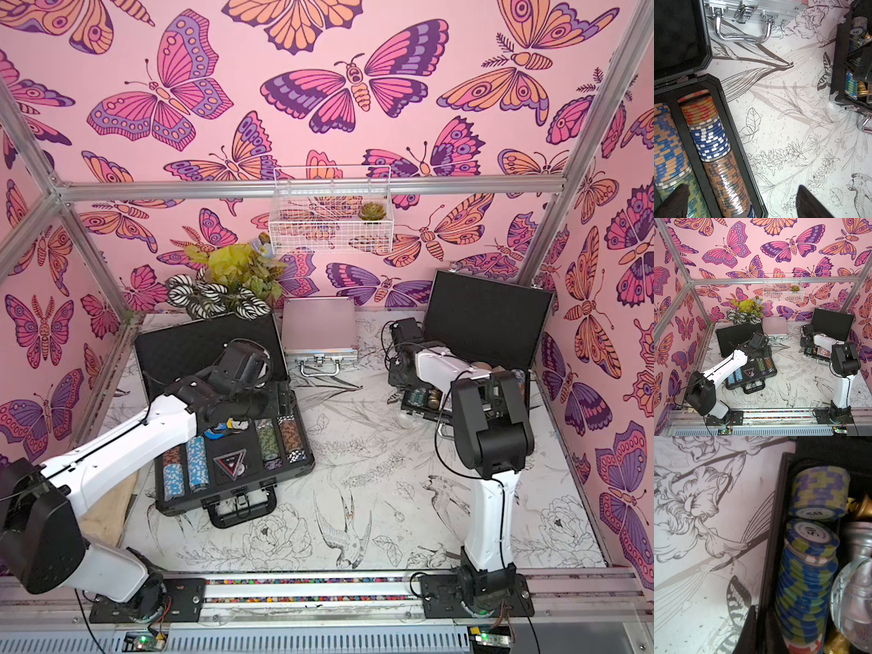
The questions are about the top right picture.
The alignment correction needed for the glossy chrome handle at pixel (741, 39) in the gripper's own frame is 0 inches left and 3 inches up.
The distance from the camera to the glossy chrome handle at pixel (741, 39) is 10 inches.
